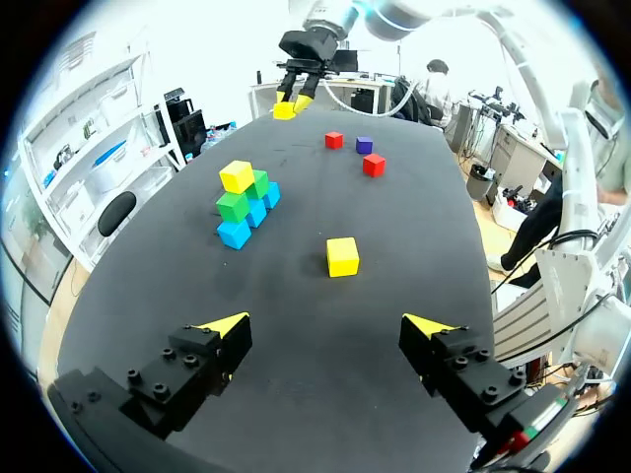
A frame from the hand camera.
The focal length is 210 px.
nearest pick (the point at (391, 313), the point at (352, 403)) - the point at (352, 403)
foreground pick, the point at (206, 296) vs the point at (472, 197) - the point at (206, 296)
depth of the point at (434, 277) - 222 mm
